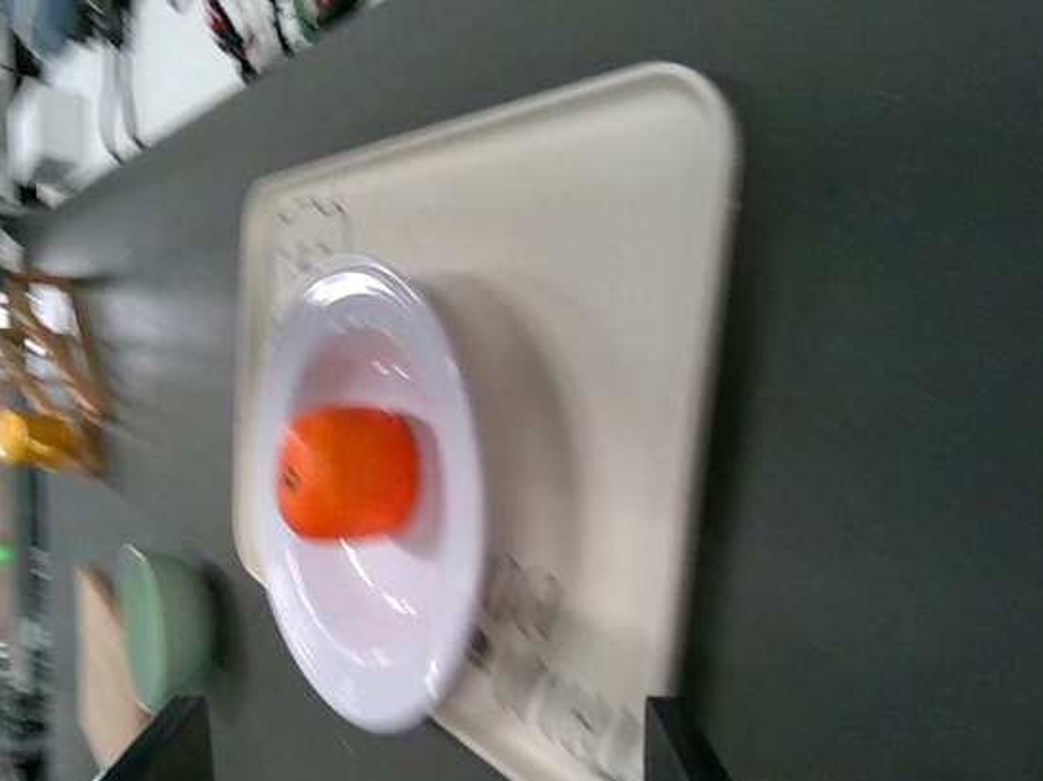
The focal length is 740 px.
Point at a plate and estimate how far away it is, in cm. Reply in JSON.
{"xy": [390, 650], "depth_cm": 35.9}
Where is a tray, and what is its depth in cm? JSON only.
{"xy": [629, 323], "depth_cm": 25.9}
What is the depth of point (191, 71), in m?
0.658
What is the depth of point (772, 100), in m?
0.216
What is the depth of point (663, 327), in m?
0.248
